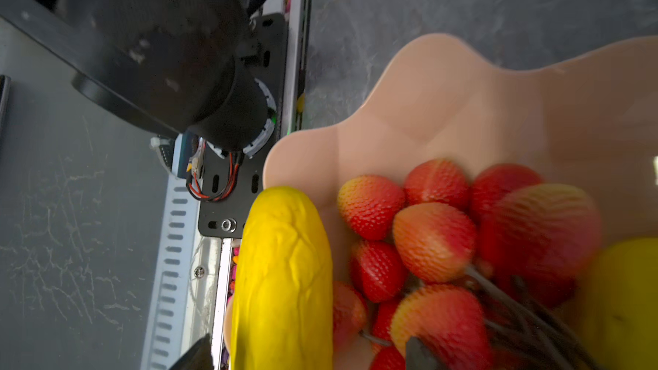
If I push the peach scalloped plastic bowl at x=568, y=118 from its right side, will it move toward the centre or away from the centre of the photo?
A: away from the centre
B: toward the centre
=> B
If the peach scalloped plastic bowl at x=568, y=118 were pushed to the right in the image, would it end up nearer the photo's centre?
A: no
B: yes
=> A
